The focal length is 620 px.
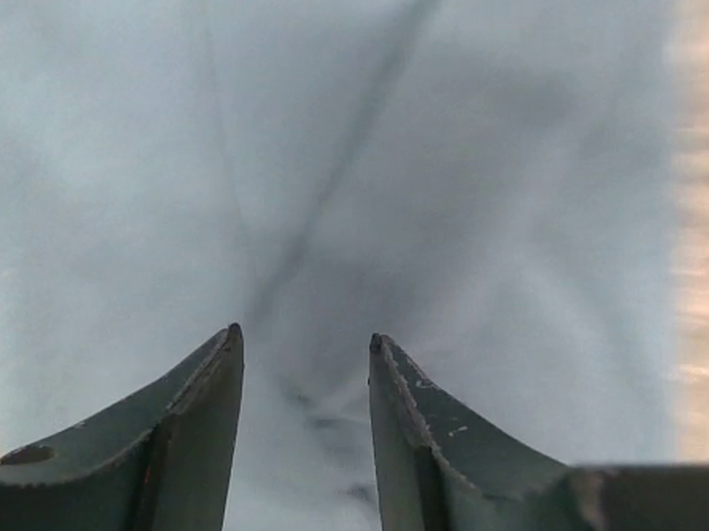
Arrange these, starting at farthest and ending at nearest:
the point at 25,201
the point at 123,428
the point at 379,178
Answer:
the point at 379,178 → the point at 25,201 → the point at 123,428

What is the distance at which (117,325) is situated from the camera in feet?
0.61

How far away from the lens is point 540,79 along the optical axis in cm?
19.7

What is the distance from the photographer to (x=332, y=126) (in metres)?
0.18

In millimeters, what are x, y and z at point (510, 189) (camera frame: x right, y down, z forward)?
(52, -25, 207)

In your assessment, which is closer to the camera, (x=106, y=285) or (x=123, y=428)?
(x=123, y=428)

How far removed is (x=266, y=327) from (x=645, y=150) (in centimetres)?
14.3

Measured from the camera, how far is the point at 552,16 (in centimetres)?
19.1

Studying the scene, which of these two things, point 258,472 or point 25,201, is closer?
point 25,201

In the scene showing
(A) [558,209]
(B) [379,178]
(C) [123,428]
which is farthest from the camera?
(A) [558,209]

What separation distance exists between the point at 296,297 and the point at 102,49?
0.09 metres

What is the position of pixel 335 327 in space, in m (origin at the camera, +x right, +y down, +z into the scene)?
(-0.006, 0.021, 0.207)

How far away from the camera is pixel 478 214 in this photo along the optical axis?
0.679 ft

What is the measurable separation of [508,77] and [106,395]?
16.2 cm

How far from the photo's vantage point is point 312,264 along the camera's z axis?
0.20 m

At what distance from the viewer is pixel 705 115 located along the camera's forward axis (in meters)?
0.22

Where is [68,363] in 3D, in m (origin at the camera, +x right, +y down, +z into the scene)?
(-0.089, 0.031, 0.187)

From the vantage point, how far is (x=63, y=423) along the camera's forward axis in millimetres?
193

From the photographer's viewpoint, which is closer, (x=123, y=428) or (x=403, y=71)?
(x=123, y=428)

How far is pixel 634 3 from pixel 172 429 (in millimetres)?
191

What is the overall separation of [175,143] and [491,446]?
130 millimetres

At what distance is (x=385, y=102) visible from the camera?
18.6 centimetres

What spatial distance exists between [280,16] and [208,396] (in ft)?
0.37
